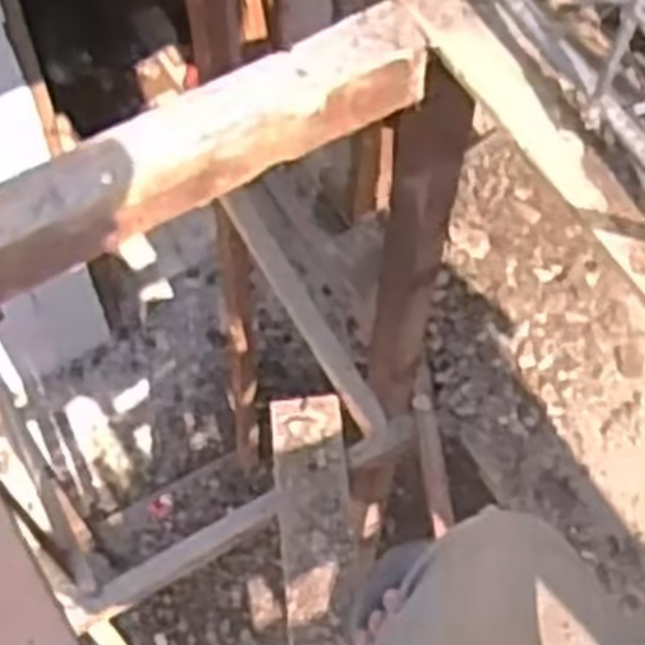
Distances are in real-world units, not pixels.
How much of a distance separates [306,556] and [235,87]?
3.706 ft

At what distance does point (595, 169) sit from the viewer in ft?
2.448

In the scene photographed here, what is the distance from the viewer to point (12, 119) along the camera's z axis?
2.651 meters

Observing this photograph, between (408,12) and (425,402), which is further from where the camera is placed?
(425,402)

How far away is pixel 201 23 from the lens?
1.880 metres

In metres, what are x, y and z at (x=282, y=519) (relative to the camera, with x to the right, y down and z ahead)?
(-0.065, 0.319, 1.818)

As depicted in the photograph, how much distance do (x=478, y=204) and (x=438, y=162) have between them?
60.6 cm

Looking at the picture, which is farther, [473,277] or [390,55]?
[473,277]

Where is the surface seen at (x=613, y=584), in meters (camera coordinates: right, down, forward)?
(0.443, 0.400, 1.722)

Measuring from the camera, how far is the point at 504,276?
190.3 centimetres

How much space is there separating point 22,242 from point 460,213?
125.5 cm

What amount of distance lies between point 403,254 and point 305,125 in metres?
0.663

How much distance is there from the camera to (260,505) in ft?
6.045

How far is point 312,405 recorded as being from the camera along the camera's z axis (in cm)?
189.4

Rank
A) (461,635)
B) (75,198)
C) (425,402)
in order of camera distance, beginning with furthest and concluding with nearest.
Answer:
(425,402) → (75,198) → (461,635)

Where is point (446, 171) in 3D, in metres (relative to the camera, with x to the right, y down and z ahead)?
(0.143, -0.174, 1.331)

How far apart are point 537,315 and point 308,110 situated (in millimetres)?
1152

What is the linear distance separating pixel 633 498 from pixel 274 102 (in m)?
1.196

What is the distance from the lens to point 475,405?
6.048ft

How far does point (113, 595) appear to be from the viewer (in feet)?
5.804

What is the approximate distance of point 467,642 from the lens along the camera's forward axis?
54.6 centimetres

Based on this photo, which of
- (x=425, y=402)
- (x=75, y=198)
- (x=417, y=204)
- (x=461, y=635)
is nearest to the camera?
(x=461, y=635)

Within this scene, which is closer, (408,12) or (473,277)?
(408,12)
